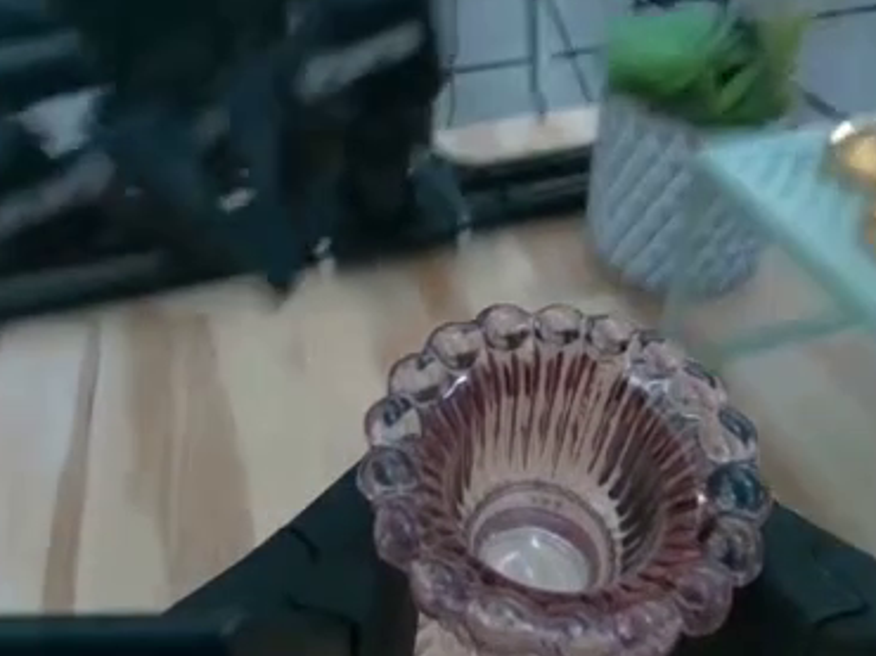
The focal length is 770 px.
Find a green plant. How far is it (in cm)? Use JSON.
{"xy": [701, 60], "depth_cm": 47.0}
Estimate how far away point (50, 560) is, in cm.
39.2
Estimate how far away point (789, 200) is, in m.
0.348
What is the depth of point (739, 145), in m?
0.387
